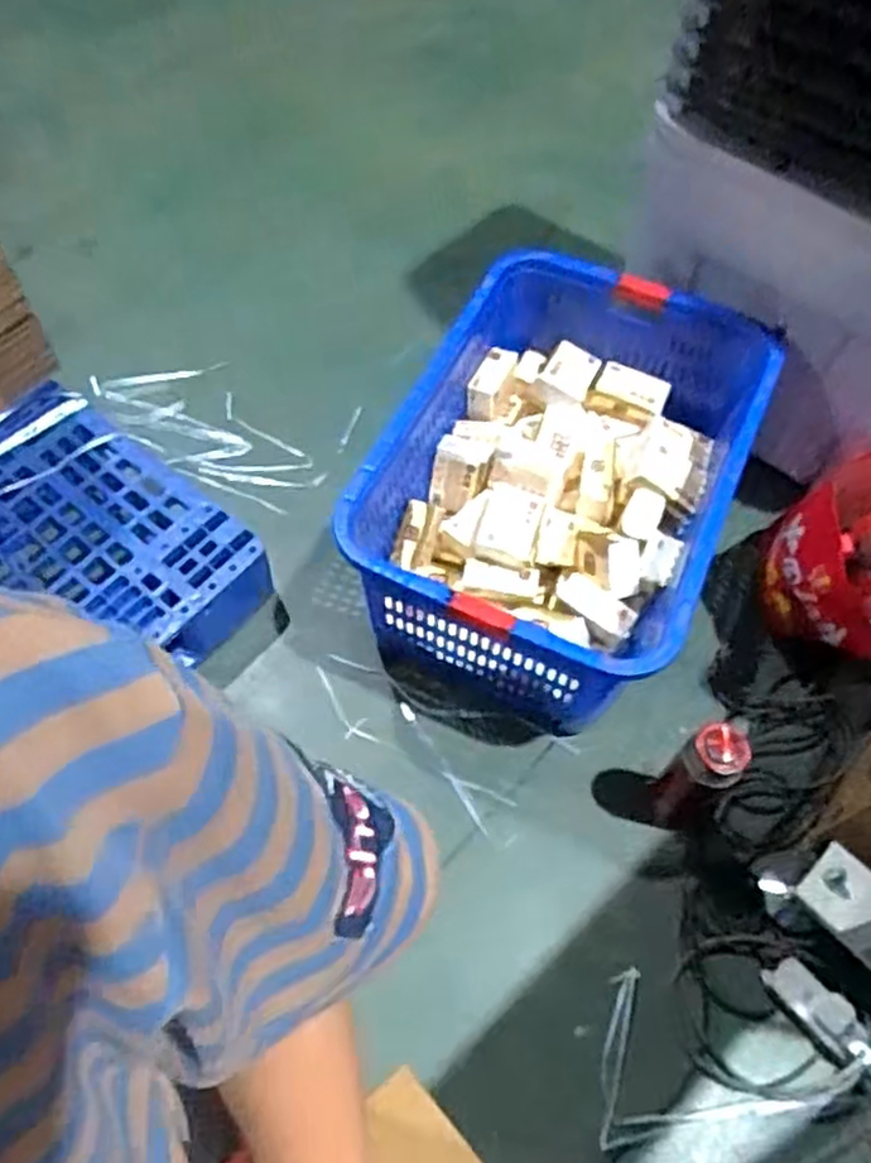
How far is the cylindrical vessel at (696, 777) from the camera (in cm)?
121.0
